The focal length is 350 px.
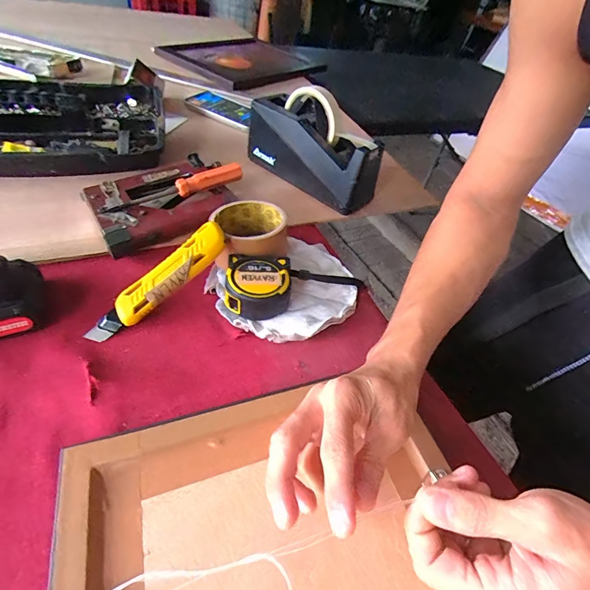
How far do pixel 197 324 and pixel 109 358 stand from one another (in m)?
0.083

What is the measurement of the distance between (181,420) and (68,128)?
1.532 feet

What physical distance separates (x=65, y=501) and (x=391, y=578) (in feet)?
0.708

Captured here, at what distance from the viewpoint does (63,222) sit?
0.423 m

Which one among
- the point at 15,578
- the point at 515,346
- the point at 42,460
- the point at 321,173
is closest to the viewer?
the point at 15,578

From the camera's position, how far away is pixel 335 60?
3.435ft

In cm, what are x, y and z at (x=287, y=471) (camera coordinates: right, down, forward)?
(-0.4, 10.4, 20.7)

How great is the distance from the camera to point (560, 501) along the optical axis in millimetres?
172

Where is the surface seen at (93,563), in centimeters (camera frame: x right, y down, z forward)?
(-12.1, 16.1, 21.1)

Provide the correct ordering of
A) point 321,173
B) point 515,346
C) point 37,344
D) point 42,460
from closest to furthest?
point 42,460 → point 37,344 → point 515,346 → point 321,173

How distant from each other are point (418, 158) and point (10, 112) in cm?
177.1

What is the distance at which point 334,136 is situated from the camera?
497 mm

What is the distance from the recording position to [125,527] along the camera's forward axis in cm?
22.8

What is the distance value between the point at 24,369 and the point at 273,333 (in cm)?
21.7

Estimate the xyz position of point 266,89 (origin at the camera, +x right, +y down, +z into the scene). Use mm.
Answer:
(-66, -480, 823)

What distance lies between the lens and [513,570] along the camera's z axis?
0.545 ft

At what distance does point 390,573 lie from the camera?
0.227 m

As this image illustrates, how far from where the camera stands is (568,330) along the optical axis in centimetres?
40.4

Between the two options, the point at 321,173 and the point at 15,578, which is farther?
the point at 321,173

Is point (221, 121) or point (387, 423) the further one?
point (221, 121)

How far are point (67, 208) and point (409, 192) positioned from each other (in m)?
1.789

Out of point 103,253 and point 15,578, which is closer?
point 15,578

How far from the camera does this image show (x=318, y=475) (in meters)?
0.246
